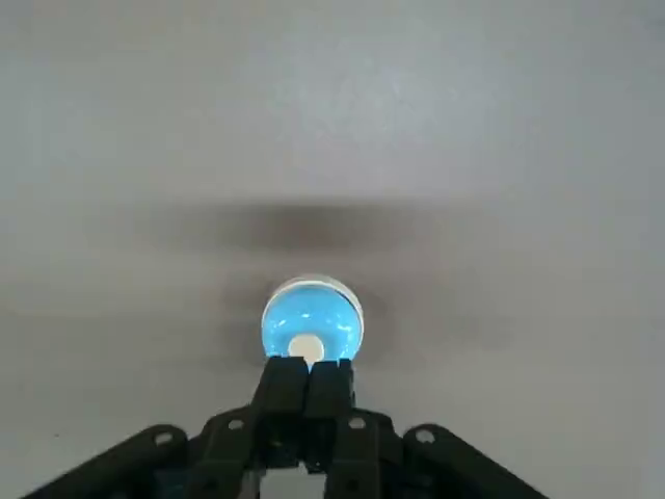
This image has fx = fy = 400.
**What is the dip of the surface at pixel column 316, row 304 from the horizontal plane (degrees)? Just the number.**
53

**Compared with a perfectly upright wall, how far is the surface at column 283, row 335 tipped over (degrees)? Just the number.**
62

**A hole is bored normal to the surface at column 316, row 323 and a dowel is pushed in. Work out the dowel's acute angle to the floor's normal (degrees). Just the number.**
29

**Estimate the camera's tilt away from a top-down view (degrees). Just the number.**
12

